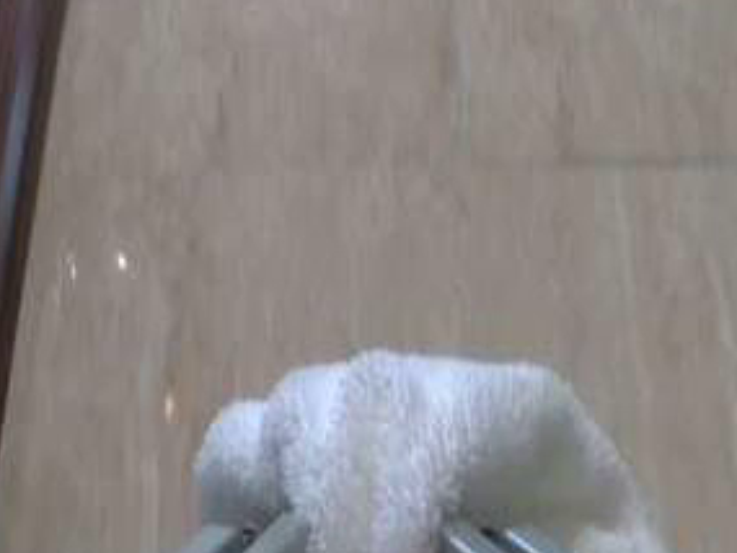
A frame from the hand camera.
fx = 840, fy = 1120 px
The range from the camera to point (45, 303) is 47.3 centimetres.
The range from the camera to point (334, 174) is 50.7 centimetres.
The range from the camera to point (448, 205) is 49.6 centimetres.
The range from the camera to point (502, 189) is 49.9 centimetres.
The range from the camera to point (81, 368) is 45.8 centimetres.
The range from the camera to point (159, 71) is 54.1 centimetres.
